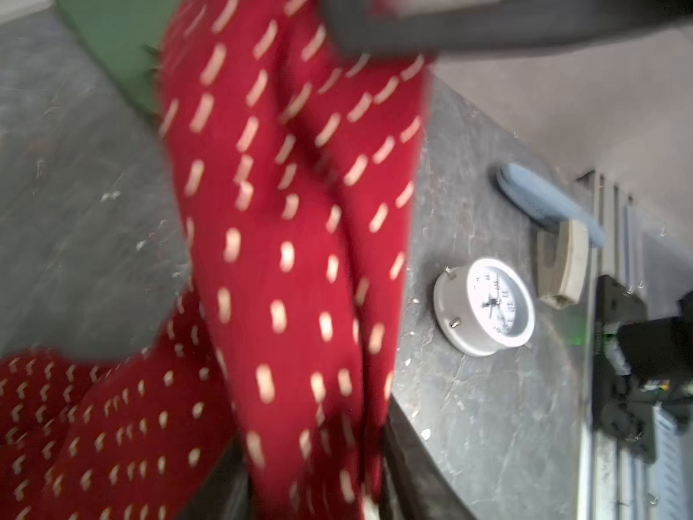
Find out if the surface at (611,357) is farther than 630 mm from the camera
no
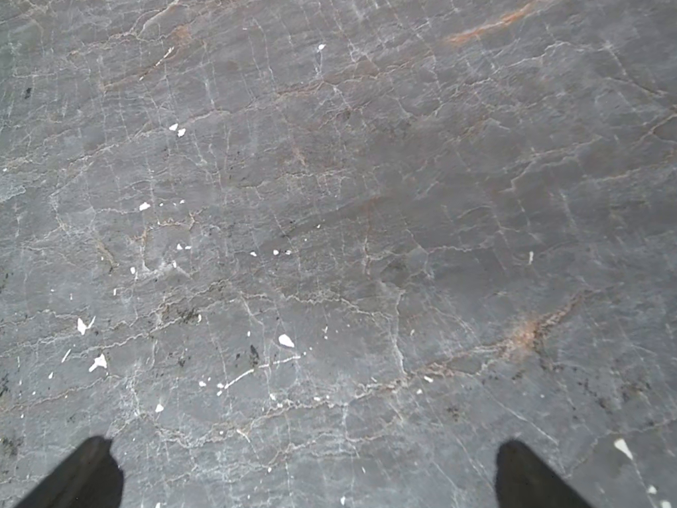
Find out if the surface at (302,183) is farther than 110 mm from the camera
yes
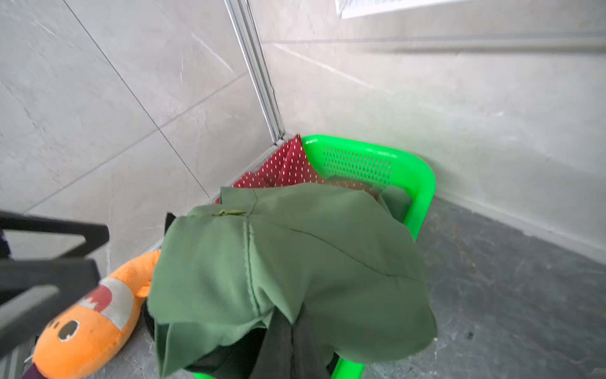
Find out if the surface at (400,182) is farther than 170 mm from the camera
yes
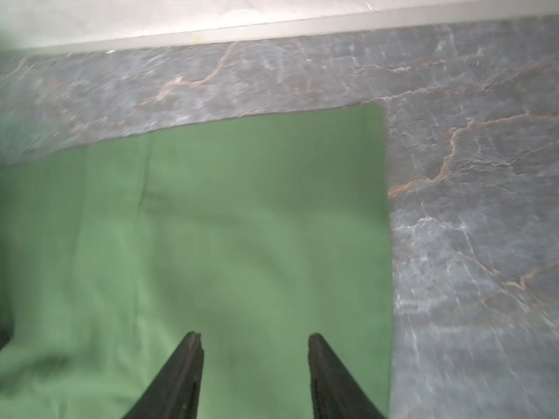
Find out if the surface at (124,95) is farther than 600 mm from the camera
no
